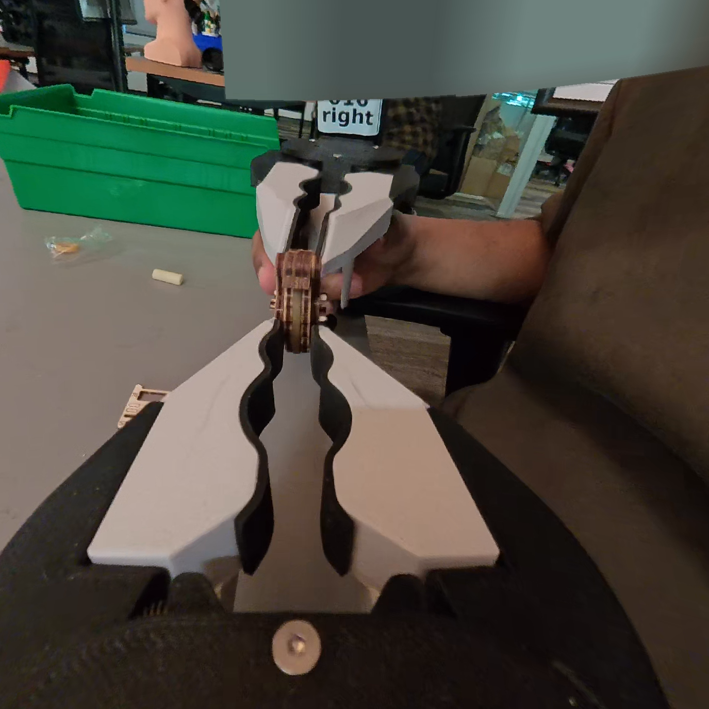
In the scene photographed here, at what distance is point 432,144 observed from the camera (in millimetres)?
1998

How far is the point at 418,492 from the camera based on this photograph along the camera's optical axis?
0.249 feet

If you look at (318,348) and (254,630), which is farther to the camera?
(318,348)

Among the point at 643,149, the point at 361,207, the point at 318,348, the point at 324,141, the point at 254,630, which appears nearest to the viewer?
the point at 254,630

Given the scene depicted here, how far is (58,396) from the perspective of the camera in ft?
0.733

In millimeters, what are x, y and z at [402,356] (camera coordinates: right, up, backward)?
(172, -11, -1656)

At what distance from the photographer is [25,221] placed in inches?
15.56

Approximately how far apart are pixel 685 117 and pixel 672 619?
21.3cm

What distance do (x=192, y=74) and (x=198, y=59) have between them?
20.4 centimetres

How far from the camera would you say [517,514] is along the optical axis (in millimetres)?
74

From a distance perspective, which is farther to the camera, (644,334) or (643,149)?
(643,149)

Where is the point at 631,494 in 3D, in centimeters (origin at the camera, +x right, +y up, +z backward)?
(11.3, -5.9, -18.8)

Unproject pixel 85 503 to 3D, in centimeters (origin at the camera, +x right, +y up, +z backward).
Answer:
(-4.7, -2.6, -6.6)

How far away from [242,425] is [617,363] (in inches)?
6.94

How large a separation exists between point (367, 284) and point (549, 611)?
25.4 centimetres

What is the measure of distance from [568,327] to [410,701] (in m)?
0.225

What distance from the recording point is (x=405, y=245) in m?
0.340

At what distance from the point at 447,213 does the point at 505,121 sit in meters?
1.281

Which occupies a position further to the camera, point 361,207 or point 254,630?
point 361,207

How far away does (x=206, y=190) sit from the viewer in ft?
1.422

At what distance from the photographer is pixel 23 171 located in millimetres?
394

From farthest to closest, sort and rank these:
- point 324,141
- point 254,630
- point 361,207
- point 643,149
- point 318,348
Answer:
point 324,141
point 643,149
point 361,207
point 318,348
point 254,630

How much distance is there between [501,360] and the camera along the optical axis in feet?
1.401
